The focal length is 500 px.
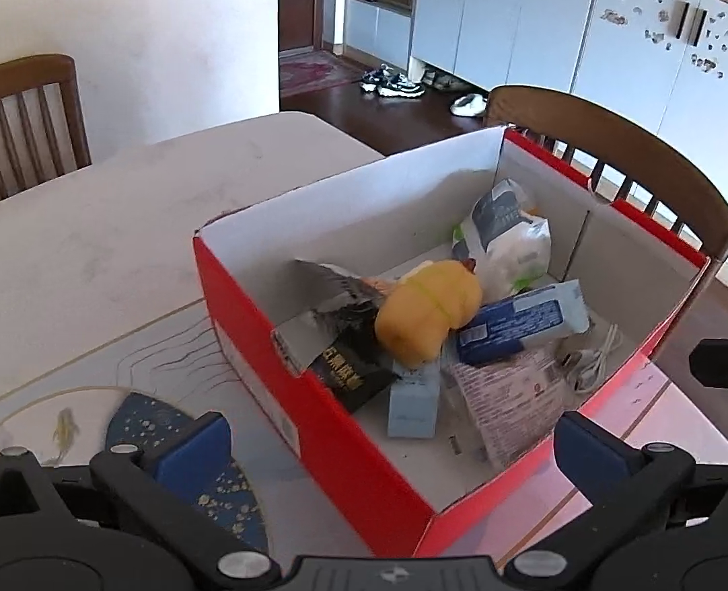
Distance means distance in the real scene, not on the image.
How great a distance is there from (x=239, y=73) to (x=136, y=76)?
11.22 inches

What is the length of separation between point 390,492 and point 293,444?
110 mm

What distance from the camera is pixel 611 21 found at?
1.532m

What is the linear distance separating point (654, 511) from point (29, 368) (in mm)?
410

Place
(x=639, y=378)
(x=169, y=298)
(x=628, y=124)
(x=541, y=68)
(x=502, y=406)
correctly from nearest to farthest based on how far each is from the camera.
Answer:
(x=502, y=406)
(x=639, y=378)
(x=169, y=298)
(x=628, y=124)
(x=541, y=68)

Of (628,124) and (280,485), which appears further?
(628,124)

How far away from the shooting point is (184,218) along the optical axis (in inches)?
18.54

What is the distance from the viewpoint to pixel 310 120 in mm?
632

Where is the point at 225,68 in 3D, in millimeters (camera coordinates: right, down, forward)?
(-372, -596, 1198)

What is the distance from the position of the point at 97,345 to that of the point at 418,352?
0.249 meters

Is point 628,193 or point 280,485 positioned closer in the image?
point 280,485

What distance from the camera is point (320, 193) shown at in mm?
328

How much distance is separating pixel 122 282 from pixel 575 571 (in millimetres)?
426

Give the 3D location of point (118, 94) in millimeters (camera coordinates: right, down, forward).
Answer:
(-606, -488, 1058)

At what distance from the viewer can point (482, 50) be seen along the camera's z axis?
2.120 meters

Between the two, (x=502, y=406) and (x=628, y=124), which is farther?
(x=628, y=124)

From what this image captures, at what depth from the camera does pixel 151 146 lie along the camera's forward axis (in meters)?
0.569

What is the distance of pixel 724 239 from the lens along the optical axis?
52.7 centimetres

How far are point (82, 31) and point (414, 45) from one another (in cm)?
194.4

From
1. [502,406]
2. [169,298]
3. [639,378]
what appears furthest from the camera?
[169,298]

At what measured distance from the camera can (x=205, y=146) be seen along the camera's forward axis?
57.3 cm

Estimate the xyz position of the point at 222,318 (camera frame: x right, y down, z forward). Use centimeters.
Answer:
(-8.6, 1.4, 29.9)

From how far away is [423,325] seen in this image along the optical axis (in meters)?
0.287
